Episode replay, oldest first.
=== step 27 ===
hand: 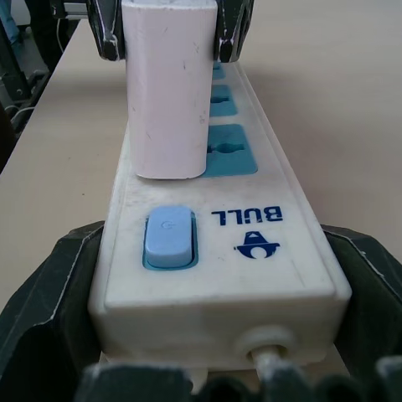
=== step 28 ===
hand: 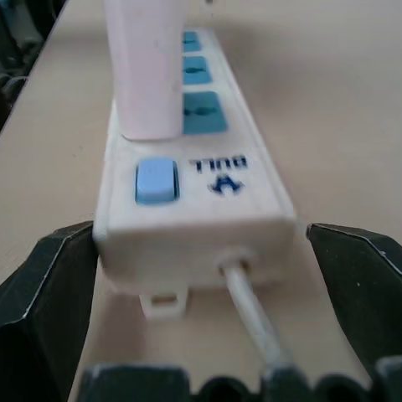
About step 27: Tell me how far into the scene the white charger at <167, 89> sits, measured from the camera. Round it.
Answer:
~9 cm
